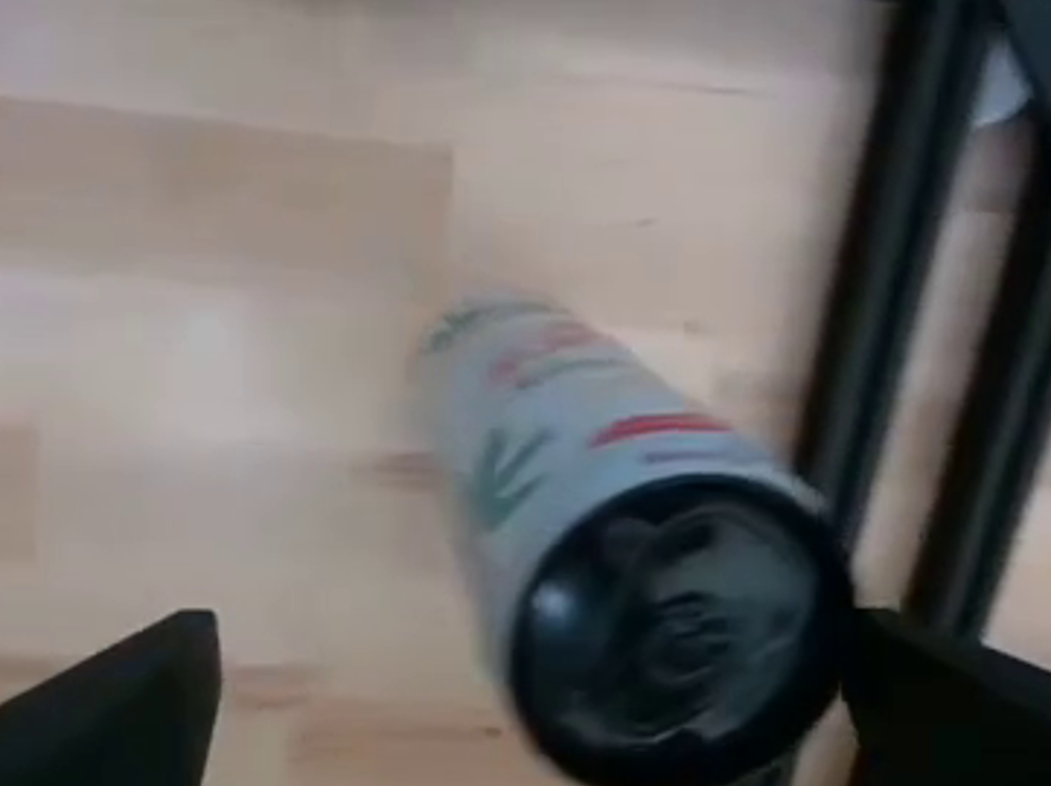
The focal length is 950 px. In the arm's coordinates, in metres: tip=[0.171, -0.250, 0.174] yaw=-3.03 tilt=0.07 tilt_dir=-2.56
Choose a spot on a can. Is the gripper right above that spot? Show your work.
Can: at (647, 542)
Where the gripper would land: (517, 539)
Gap right in the picture ≈ 0.017 m
Gap up in the picture ≈ 0.003 m
Picture right, in the arm's axes = (cos(yaw), sin(yaw)) = (cos(-3.03), sin(-3.03)) = (-0.994, -0.111)
Picture up, in the arm's axes = (-sin(yaw), cos(yaw)) = (0.111, -0.994)
Move = gap right × picture right + gap up × picture up = 0.017 × (-0.994, -0.111) + 0.003 × (0.111, -0.994) = (-0.017, -0.005) m
Goal = tip + move = (0.171, -0.250) + (-0.017, -0.005) = (0.154, -0.255) m
Length of the move = √((-0.017)² + (-0.005)²) = 0.018 m
Lined up (within 0.02 m)? 0.018 < 0.02, so yes
